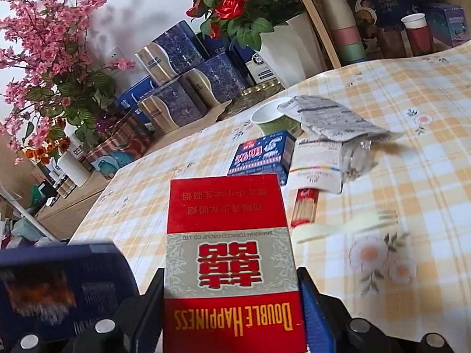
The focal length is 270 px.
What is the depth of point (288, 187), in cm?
35.1
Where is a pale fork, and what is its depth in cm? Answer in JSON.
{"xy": [379, 218], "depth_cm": 24.6}
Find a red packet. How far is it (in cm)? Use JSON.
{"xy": [233, 305], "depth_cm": 10.2}
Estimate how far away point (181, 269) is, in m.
0.110
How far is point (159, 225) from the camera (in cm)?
46.1
